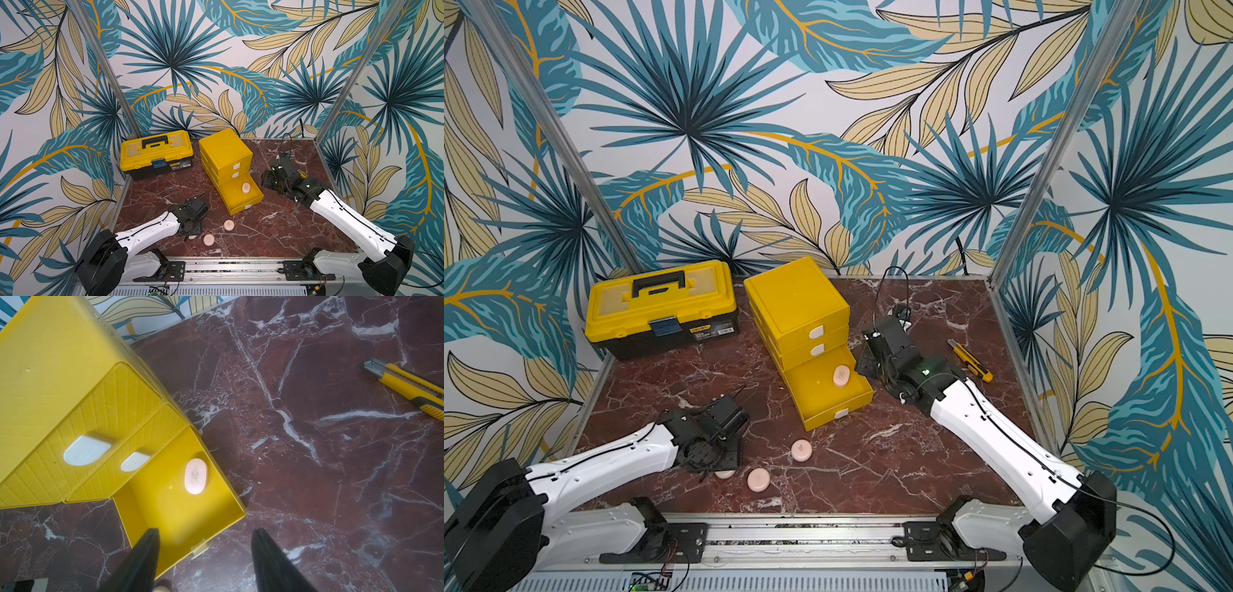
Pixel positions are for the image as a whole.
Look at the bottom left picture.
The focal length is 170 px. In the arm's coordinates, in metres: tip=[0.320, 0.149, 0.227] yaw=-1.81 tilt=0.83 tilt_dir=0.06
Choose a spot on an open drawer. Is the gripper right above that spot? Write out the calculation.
Open drawer: at (165, 507)
Spot straight below the gripper: (238, 515)
Gap right in the picture ≈ -0.147 m
Gap up in the picture ≈ 0.004 m
Picture right, in the arm's axes = (cos(yaw), sin(yaw)) = (cos(-1.81), sin(-1.81)) = (-0.237, -0.972)
Picture up, in the arm's axes = (-sin(yaw), cos(yaw)) = (0.972, -0.237)
Move = gap right × picture right + gap up × picture up = -0.147 × (-0.237, -0.972) + 0.004 × (0.972, -0.237) = (0.039, 0.142) m
New position = tip + move = (0.320, 0.149) + (0.039, 0.142) = (0.359, 0.291) m
Length of the move = √(0.039² + 0.142²) = 0.147 m
Lined up (within 0.02 m)? 0.147 ≥ 0.02, so no
